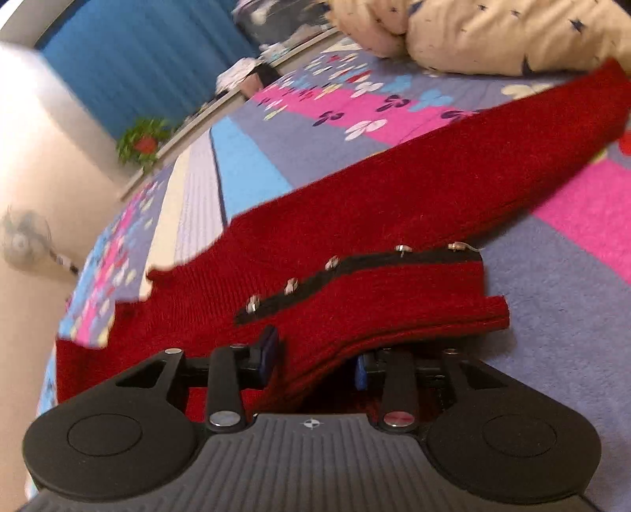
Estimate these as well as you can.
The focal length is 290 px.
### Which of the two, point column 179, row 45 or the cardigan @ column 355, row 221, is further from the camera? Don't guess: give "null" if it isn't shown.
point column 179, row 45

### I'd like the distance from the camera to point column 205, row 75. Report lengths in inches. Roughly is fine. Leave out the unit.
73

